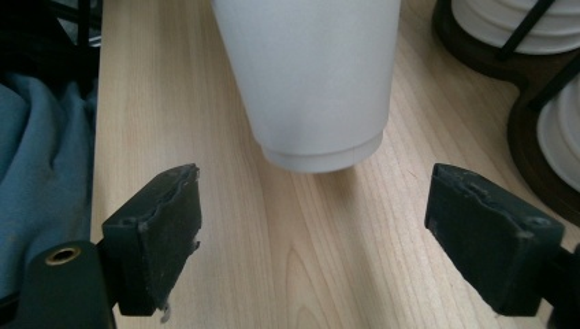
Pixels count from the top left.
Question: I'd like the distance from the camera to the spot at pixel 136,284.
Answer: 2.6in

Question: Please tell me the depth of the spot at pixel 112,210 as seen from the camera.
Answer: 7.7in

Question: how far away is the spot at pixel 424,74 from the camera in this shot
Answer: 7.8in

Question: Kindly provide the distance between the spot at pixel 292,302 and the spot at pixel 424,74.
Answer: 6.5in

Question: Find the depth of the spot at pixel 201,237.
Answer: 7.1in

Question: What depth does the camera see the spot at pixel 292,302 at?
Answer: 6.3in

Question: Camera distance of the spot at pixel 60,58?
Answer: 10.2in

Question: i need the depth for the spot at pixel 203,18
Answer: 9.8in

